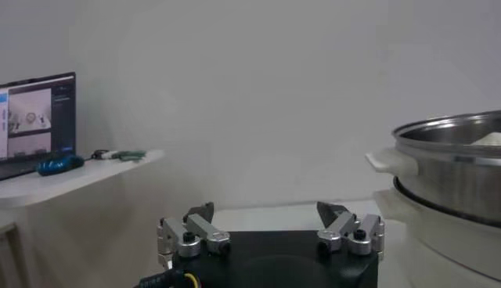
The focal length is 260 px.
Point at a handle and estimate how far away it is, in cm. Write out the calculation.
Location: (388, 161)
Edges: (369, 162), (416, 162)
Apparent size = 416 - 369 = 47 px
Actual size: about 5.3 cm
Distance = focal length * actual size / apparent size = 260 * 5.3 / 47 = 29.3 cm
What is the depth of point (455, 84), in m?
0.599
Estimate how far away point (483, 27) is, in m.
0.569
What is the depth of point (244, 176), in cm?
74.2
